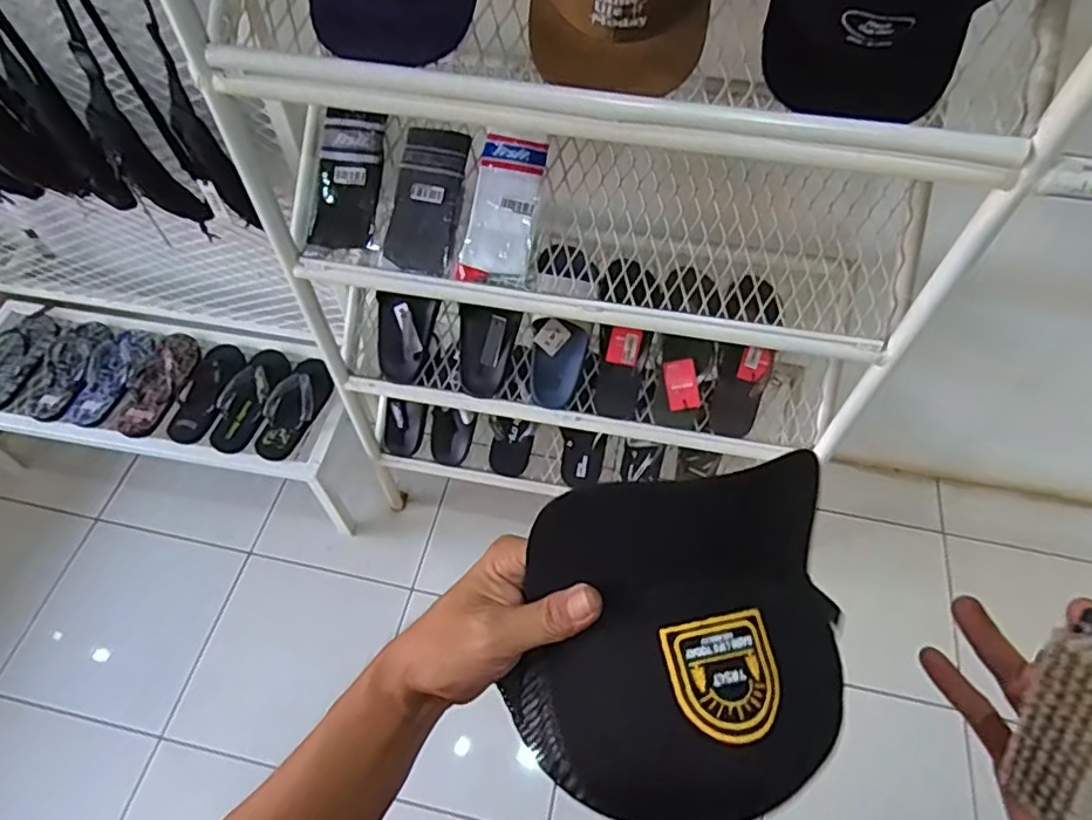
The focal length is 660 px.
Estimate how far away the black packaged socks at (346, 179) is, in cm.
91.8
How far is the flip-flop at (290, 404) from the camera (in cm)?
139.7
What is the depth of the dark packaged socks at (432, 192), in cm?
90.4
